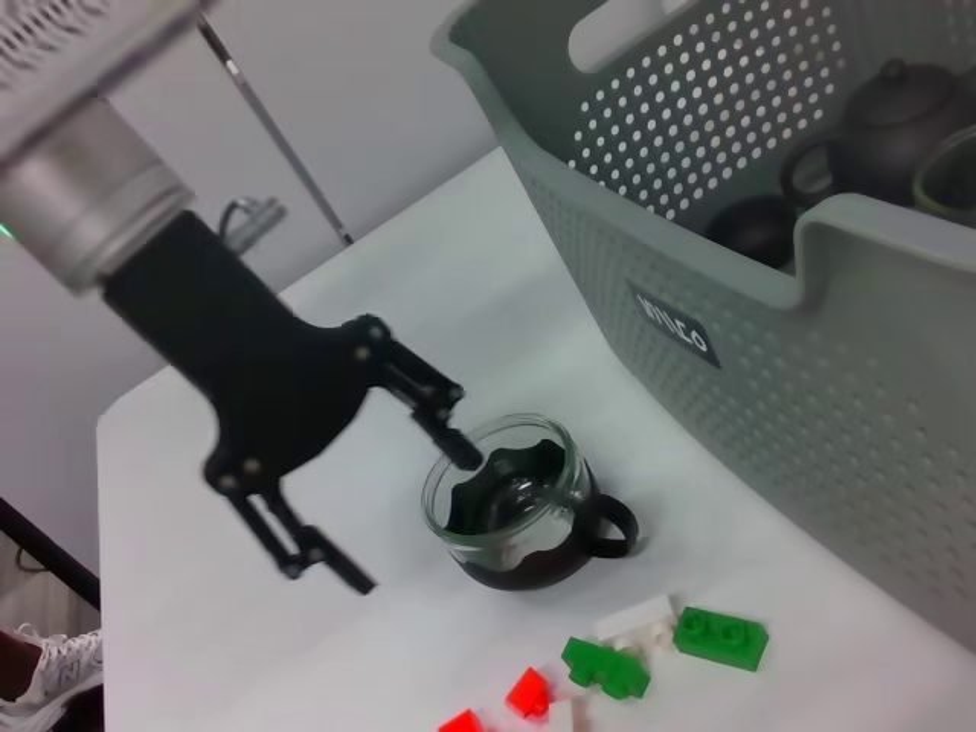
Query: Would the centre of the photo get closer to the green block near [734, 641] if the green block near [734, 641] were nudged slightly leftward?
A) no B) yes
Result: B
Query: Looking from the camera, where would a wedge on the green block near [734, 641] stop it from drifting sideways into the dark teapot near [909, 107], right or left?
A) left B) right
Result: B
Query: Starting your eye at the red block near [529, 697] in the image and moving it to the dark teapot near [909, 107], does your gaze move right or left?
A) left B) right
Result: B
